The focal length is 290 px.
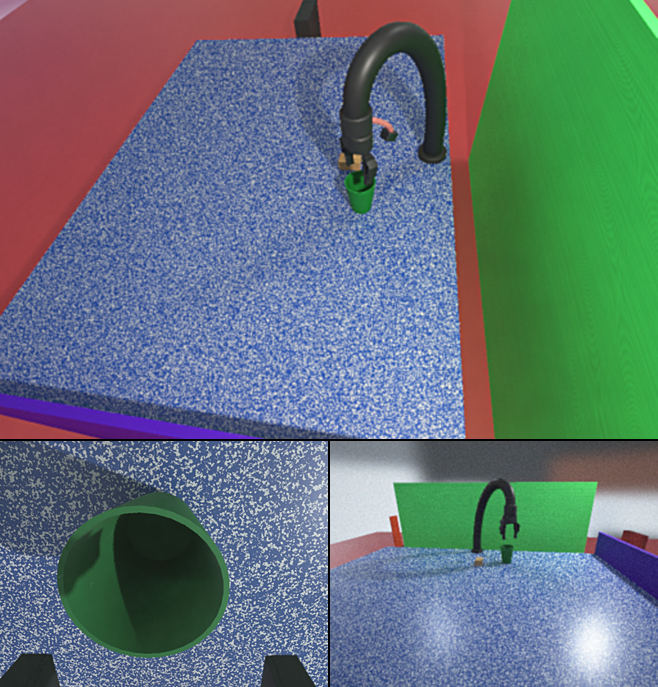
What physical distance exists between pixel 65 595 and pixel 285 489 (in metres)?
0.179

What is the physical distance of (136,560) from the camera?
0.774 ft

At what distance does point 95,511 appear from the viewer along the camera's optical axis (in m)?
0.240

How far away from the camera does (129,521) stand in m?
0.237

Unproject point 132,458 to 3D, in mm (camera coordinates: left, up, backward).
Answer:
(23, 80, -221)

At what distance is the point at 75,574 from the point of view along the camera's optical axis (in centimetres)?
15.8

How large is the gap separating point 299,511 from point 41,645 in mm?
276

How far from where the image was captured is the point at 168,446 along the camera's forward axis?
0.709 feet

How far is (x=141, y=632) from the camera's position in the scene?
17.4cm

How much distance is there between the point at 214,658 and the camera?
0.967ft

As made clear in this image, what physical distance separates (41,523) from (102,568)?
3.60 inches

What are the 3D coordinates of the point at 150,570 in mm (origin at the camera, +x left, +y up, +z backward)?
(11, -5, -234)

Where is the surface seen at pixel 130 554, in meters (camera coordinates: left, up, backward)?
(0.027, 0.007, -0.235)

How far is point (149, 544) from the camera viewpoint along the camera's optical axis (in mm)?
244

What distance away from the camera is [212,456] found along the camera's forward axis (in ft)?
0.710

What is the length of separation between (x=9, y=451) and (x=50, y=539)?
0.072 metres
